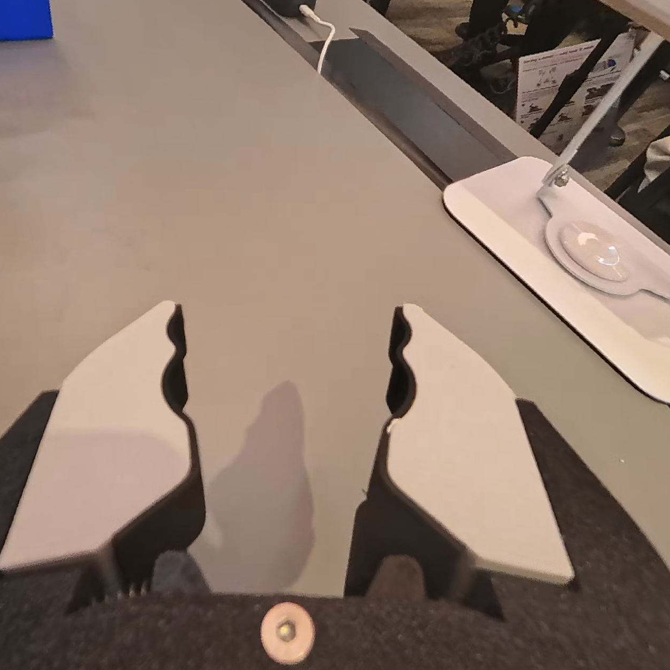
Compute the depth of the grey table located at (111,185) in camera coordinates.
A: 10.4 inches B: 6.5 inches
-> A
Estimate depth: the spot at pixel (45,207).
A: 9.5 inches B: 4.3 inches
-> A
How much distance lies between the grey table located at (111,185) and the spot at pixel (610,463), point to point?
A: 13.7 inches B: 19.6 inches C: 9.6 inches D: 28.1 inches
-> A
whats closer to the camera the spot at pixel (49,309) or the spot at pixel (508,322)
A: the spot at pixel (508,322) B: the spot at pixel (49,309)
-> B
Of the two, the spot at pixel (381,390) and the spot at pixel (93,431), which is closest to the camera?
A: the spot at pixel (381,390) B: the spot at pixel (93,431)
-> B
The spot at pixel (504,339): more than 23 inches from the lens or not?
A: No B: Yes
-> A
